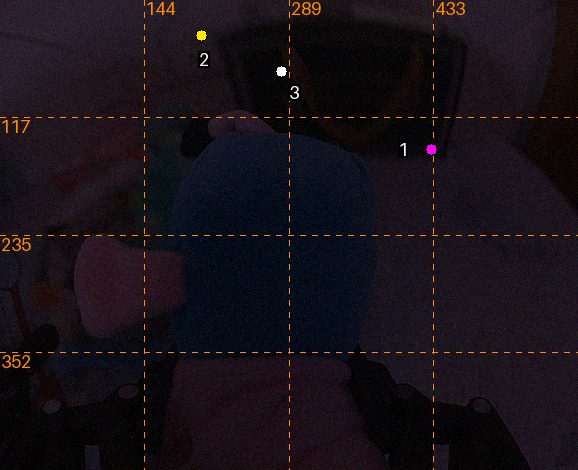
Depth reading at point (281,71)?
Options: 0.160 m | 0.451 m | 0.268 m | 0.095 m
0.268 m
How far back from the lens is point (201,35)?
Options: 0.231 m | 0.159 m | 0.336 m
0.336 m
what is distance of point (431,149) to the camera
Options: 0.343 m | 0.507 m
0.343 m
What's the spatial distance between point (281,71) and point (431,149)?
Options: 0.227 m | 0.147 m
0.227 m
